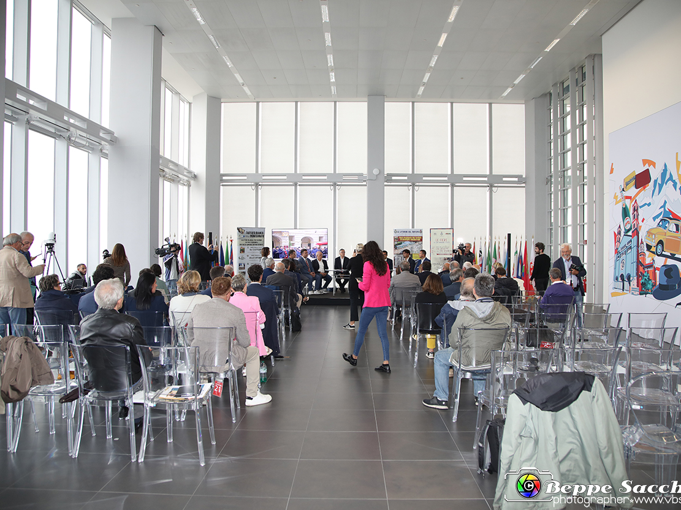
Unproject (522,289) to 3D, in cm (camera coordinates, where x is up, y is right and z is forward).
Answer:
(-106, 563, 1412)

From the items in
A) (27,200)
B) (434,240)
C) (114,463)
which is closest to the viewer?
(114,463)

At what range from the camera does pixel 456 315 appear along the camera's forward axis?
193 inches

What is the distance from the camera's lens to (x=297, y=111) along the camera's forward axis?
15.0 meters

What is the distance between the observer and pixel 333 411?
13.6ft

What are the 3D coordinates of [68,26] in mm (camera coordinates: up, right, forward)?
(4260, -5052, 8590)

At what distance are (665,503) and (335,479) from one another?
1.90m

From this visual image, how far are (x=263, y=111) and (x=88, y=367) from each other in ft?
42.7

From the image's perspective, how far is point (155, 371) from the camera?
3450mm

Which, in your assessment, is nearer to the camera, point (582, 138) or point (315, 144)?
point (582, 138)

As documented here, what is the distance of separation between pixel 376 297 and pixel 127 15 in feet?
27.8

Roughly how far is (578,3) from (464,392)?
7.78 m

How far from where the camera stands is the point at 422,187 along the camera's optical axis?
14728 millimetres

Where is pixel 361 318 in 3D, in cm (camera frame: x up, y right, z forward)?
(-76, 26, 552)

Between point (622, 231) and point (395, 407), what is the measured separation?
21.1ft

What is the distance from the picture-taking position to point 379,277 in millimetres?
5374

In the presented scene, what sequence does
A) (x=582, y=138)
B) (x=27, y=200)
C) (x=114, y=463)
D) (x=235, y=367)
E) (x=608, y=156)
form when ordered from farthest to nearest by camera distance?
(x=582, y=138) > (x=608, y=156) > (x=27, y=200) > (x=235, y=367) > (x=114, y=463)

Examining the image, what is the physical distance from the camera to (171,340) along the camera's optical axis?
4.09 metres

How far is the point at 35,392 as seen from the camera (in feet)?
11.4

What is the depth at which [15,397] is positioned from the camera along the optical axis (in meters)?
3.09

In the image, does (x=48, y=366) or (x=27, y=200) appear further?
(x=27, y=200)

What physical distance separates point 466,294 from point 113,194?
8.12 metres

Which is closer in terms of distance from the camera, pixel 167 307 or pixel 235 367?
pixel 235 367
